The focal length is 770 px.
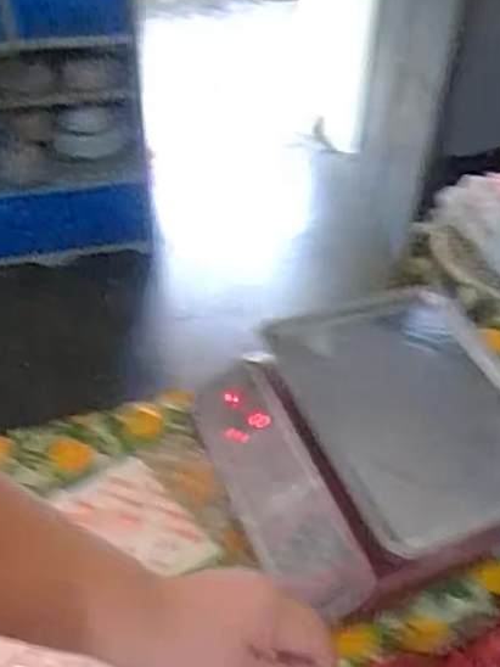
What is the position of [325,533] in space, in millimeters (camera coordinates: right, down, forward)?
(71, 190, 713)

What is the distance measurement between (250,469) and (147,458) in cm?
12.0

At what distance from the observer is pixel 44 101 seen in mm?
2080

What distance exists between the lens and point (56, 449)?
33.59 inches

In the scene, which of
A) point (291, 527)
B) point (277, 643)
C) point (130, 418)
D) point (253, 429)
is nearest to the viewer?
point (277, 643)

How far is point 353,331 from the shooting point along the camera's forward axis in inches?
33.64

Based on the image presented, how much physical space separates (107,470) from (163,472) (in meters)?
0.062

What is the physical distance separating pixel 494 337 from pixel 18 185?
151.9 centimetres

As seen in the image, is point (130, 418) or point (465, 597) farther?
point (130, 418)

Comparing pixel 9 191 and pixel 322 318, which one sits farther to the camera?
pixel 9 191

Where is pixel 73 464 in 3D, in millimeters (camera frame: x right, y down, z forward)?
(-192, 144, 846)

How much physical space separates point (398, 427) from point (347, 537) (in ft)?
0.581

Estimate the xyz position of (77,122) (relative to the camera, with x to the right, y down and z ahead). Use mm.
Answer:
(-442, -538, 2080)

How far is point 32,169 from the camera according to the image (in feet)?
7.083

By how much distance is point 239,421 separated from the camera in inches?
32.90

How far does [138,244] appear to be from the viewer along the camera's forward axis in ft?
6.773

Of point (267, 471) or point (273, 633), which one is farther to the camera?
point (267, 471)

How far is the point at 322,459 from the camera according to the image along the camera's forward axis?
75.2 cm

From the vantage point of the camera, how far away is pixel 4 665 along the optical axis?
2.126ft

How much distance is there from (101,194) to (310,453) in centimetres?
144.7

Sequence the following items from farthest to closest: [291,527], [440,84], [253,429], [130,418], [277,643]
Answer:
[440,84] > [130,418] > [253,429] > [291,527] > [277,643]

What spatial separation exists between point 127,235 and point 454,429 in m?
1.470

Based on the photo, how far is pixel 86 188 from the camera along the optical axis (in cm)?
203.7
